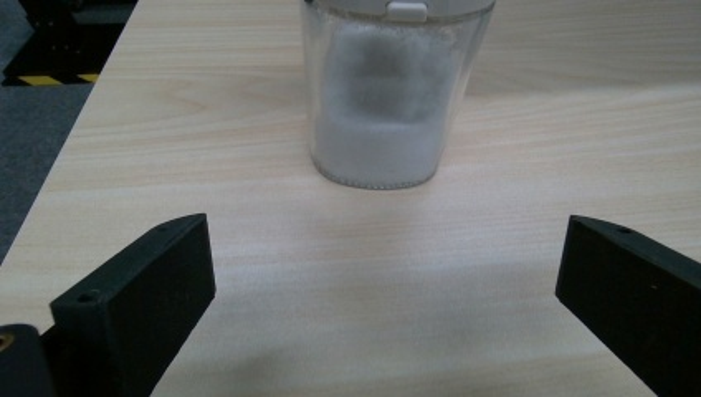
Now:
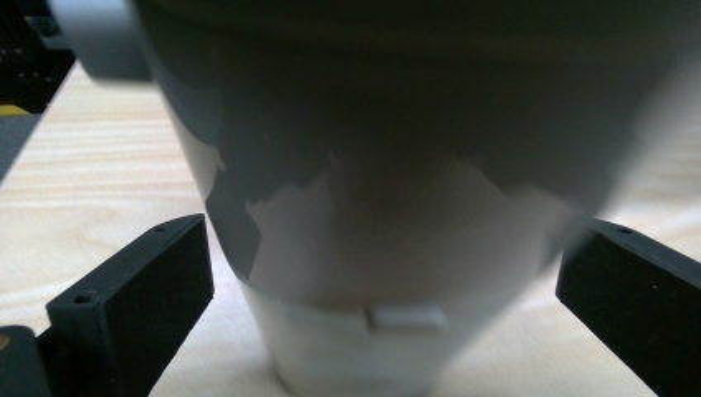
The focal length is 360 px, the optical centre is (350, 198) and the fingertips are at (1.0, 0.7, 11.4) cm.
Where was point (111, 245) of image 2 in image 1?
[193, 101]
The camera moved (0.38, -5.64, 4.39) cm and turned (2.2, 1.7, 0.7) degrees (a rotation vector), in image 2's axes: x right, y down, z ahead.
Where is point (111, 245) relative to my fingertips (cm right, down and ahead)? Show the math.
Same point in image 1: (193, 101)
Lens distortion: small
With the camera's turn undone = (193, 101) rotated by (-2.2, -1.7, -0.7) degrees = (181, 116)
Disparity in y = 116 - 245 = -129 px
Pixels from centre = 116 - 198 = -82 px
Depth = (focal length * move down - pixels from centre * move ahead) / disparity = (360 * (-5.64) - (-82) * 4.39) / (-129) = (-2030.4 - (-359.98)) / (-129) = -1670.42 / (-129) = 12.9 cm
Right of the camera = (x - centre x) * depth / focal length = (111 - 350) * 12.9 / 360 = -8.6 cm
Down from the camera = (y - centre y) * depth / focal length = (245 - 198) * 12.9 / 360 = 1.7 cm
Offset = (right, down, depth) - fingertips = (-8.6, 1.7, 12.9) - (1.0, 0.7, 11.4) = (-9.6, 1.0, 1.5) cm
Between the fingers? no
